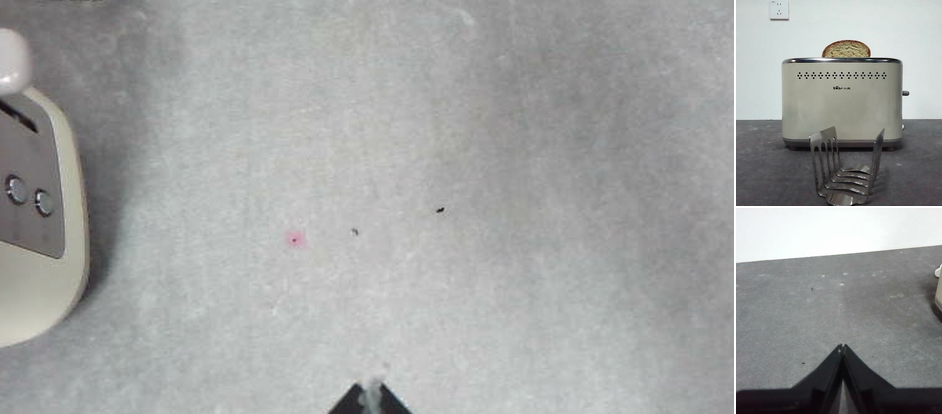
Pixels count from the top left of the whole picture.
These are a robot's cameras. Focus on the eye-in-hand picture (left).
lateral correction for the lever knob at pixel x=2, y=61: Left
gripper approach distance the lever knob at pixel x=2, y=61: 129 millimeters
